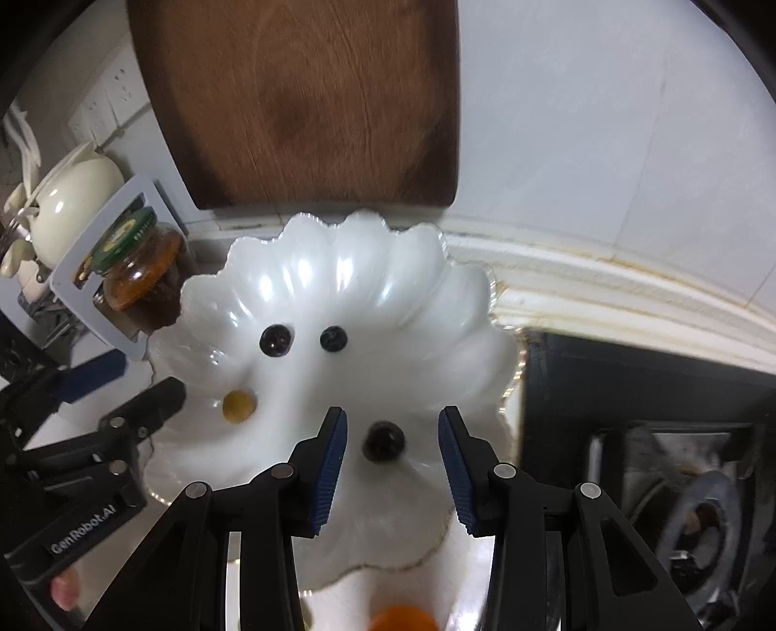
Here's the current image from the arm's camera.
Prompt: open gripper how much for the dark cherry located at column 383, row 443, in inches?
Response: 1.0

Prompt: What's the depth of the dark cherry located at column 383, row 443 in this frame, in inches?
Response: 7.2

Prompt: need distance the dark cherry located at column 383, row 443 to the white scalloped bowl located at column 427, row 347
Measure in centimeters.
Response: 8.4

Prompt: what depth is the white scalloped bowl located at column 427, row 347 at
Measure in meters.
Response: 0.233

